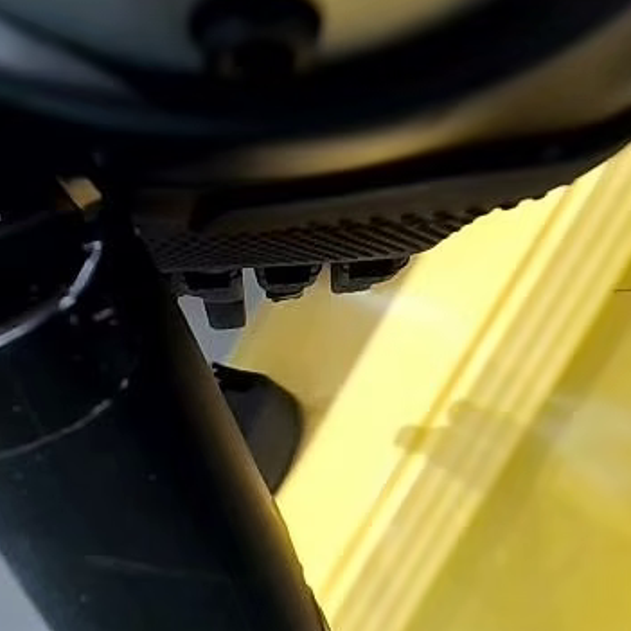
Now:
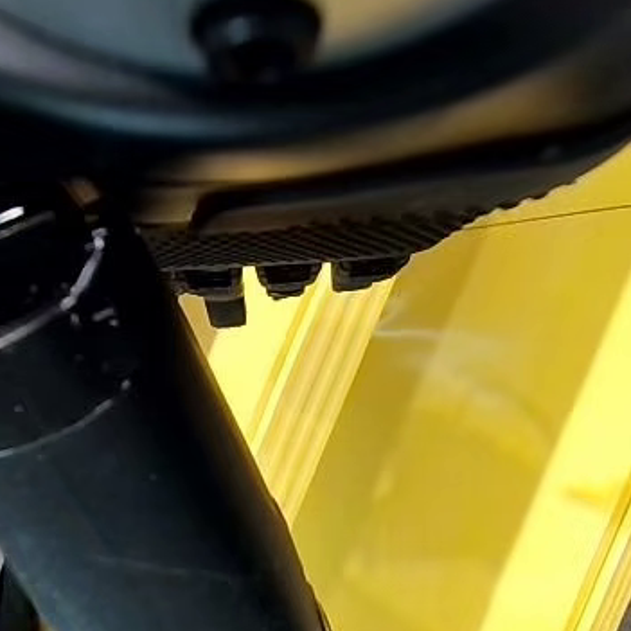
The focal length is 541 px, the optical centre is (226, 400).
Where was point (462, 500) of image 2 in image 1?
[599, 599]
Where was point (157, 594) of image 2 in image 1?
on the gripper
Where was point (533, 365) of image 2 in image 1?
out of view
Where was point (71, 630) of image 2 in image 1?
on the gripper
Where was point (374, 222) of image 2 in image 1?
on the gripper
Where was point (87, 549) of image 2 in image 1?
on the gripper
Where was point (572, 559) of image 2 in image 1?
out of view
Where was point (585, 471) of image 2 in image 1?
out of view
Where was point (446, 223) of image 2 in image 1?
on the gripper
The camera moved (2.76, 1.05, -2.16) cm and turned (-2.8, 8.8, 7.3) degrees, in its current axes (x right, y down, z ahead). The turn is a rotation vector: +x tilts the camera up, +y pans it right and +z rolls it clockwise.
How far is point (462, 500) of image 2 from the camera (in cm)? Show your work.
In image 1: (599, 599)
Lens distortion: small
Corrected for the turn = (599, 599) rotated by (2.8, -8.8, -7.3) degrees = (501, 515)
Disparity in x = 501 - 462 = 39 px
Pixels from centre = 501 - 226 = 275 px
Depth = (focal length · move right - pixels from centre · move ahead) / disparity = (541 · 2.76 - 275 · (-2.16)) / 39 = (1493.16 - (-594)) / 39 = 2087.16 / 39 = 53.5 cm
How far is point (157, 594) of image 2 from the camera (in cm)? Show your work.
In image 1: it moves with the camera, so can't triangulate
Depth ≈ 6.4 cm
